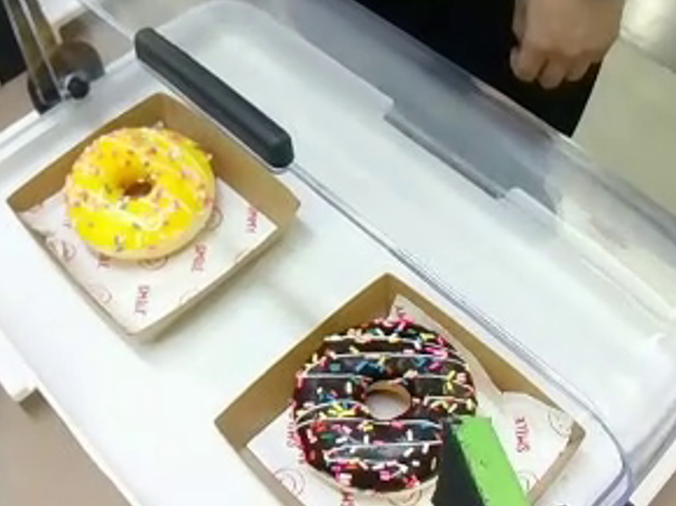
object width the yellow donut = 9.1 cm
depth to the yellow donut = 52.7 cm
